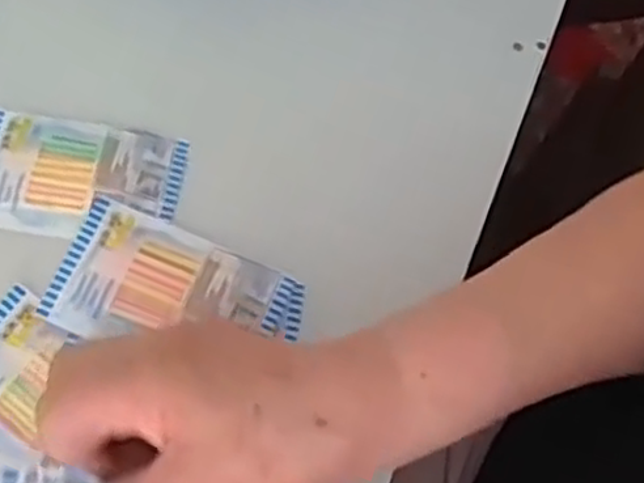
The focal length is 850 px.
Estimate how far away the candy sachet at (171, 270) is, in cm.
39.2
